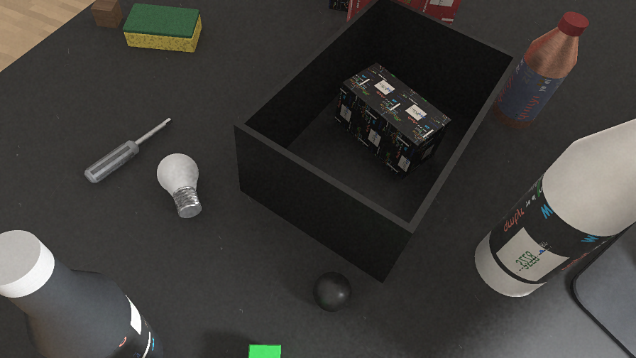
[request] distance from camera to the bulb at (180, 182)? No need to be exact.
[reply] 19 inches
[request] Report the depth value at the screwdriver at (121, 155). No need to be exact.
[reply] 20 inches
[request] For the spot at pixel (468, 26) and the bottle at (540, 72), which is farther from the camera?
[reply] the spot at pixel (468, 26)
[request] What's the distance between the spot at pixel (159, 98) and the bulb at (180, 182)? No need to be exact.
[reply] 7 inches
[request] Depth of the spot at pixel (128, 24) from the viewer? No need to be exact.
[reply] 25 inches
[request] I need to know: is the spot at pixel (92, 52) nearer the camera than the spot at pixel (73, 268) is?
[reply] nope
[request] From the camera's point of view, is the spot at pixel (28, 89) more than 10 inches away?
[reply] yep
